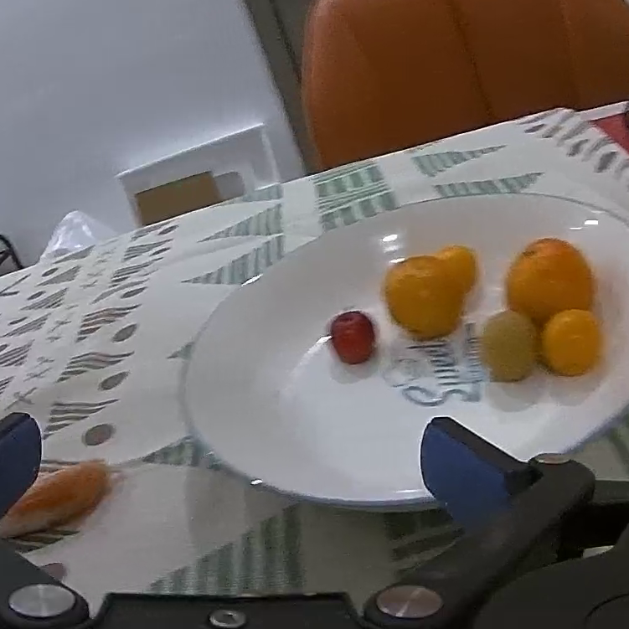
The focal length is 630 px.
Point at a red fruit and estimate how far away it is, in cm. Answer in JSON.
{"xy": [351, 328], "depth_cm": 27.9}
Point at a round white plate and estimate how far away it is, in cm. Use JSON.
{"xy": [295, 420], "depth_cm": 26.0}
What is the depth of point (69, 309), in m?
0.477
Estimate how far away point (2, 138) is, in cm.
184.8
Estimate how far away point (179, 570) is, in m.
0.211
